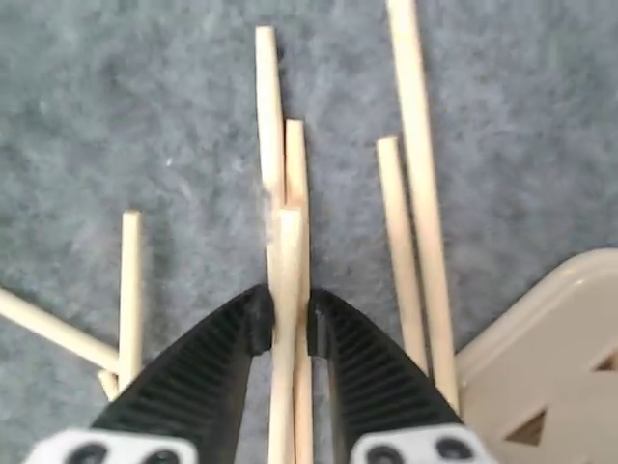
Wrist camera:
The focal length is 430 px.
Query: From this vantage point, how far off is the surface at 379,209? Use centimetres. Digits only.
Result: 11.2
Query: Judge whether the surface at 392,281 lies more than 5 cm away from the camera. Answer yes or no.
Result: Yes.
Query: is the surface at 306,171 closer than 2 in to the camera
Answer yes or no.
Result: No.
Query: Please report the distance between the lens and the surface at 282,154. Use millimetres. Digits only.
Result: 104
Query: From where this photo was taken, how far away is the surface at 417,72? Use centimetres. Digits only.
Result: 9.6
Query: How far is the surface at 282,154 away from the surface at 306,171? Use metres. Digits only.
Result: 0.007
